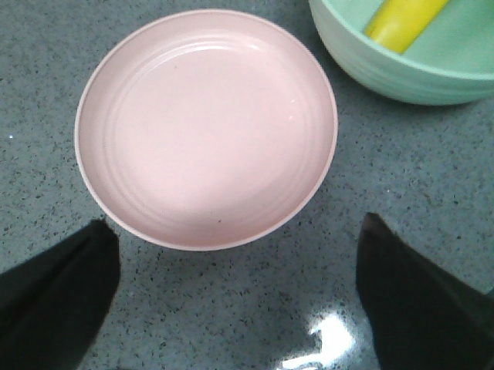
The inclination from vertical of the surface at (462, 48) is 65 deg.
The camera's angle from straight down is 18 deg.
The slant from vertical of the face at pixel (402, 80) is 12 deg.
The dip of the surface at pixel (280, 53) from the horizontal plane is 44 deg.
